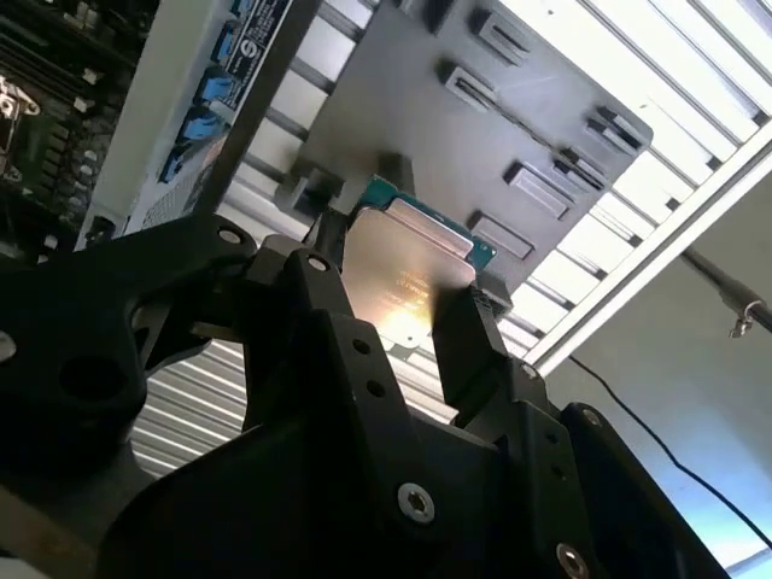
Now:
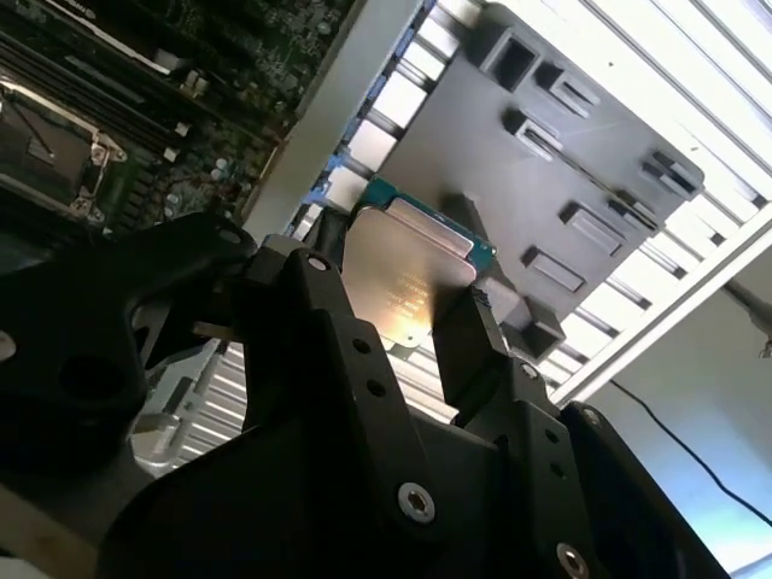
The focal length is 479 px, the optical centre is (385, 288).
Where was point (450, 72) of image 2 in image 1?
[378, 19]
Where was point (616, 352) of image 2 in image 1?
[574, 327]
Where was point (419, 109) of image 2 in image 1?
[348, 60]
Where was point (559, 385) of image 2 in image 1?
hidden
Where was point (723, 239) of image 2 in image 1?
[678, 204]
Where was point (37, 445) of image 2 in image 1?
on the gripper
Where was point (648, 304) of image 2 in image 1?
[604, 275]
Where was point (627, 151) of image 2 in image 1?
[569, 105]
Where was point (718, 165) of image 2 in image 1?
[669, 124]
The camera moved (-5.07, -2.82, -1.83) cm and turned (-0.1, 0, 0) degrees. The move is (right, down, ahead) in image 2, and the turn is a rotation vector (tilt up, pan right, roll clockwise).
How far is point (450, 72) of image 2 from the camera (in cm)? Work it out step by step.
Match in image 1: (378, 19)
Lens distortion: small
Without the rotation = (378, 19) rotated by (0.1, 0, 0) degrees = (378, 18)
Disparity in x = 378 − 450 = -72 px
Pixels from centre = 378 − 385 = -7 px
Depth = (focal length × move right − pixels from centre × move ahead) ÷ disparity = (479 × (-5.07) − (-7) × (-1.83)) ÷ (-72) = (-2428.53 − 12.81) ÷ (-72) = -2441.34 ÷ (-72) = 33.9 cm
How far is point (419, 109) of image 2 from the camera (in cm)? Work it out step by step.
Match in image 1: (348, 60)
Lens distortion: small
Without the rotation = (348, 60) rotated by (0.1, 0, 0) degrees = (348, 59)
Disparity in x = 348 − 419 = -71 px
Pixels from centre = 348 − 385 = -37 px
Depth = (focal length × move right − pixels from centre × move ahead) ÷ disparity = (479 × (-5.07) − (-37) × (-1.83)) ÷ (-71) = (-2428.53 − 67.71) ÷ (-71) = -2496.24 ÷ (-71) = 35.2 cm
